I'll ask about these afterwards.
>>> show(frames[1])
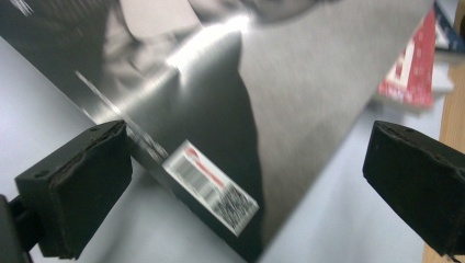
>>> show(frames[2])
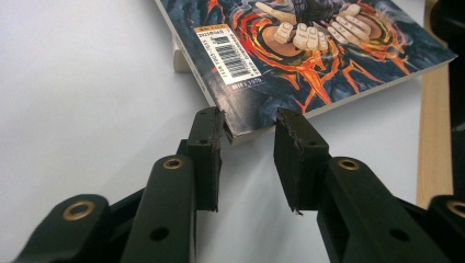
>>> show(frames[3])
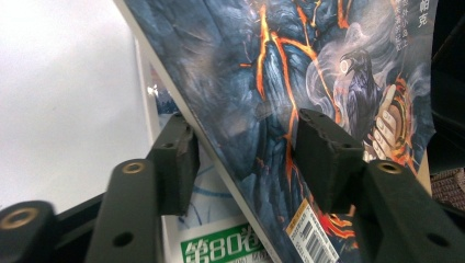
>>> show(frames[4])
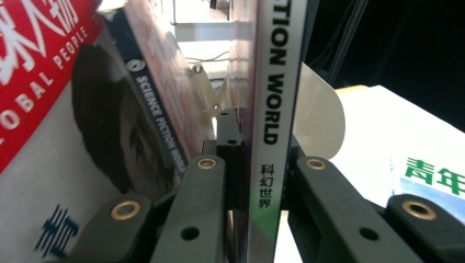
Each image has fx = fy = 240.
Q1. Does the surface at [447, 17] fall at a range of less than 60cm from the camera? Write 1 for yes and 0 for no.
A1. 0

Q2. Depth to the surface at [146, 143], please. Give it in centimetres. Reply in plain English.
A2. The surface at [146, 143] sits about 20.3cm away.

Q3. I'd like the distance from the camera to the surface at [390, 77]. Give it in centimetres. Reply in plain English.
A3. 139.7cm.

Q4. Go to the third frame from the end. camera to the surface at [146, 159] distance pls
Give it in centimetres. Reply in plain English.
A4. Depth: 11.0cm.

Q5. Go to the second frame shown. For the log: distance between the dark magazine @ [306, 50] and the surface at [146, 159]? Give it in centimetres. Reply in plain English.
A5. Approximately 10.2cm.

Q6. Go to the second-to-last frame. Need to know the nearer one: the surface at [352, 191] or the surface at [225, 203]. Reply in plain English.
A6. the surface at [352, 191]

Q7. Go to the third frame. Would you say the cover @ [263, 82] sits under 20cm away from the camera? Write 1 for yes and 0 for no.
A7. 1

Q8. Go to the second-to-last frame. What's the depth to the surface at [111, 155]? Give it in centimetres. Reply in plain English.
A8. It's roughly 12.6cm from the lens.

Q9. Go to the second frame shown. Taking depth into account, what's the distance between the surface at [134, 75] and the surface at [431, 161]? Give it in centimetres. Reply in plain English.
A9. Roughly 21.4cm.

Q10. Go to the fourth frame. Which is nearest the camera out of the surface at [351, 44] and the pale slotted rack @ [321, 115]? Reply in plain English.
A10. The pale slotted rack @ [321, 115], by the look of it.

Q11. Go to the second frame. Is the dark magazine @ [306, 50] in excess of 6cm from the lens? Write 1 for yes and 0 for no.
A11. 1

